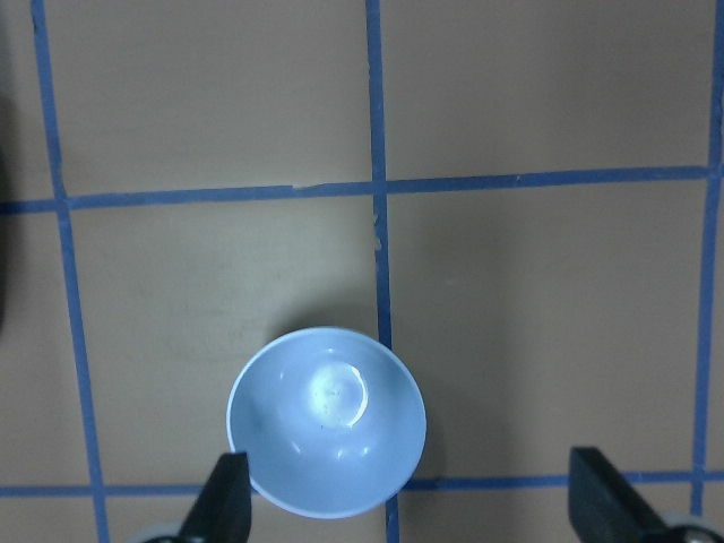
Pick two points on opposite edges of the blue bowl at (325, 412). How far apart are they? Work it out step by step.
Physical span ~ 13.7 cm
Edge pixels: (278, 338), (375, 505)
Span in the image = sqrt((375 - 278)**2 + (505 - 338)**2) = 193 px
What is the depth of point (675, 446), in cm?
41.1
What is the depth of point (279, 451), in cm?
39.7
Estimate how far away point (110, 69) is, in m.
0.381
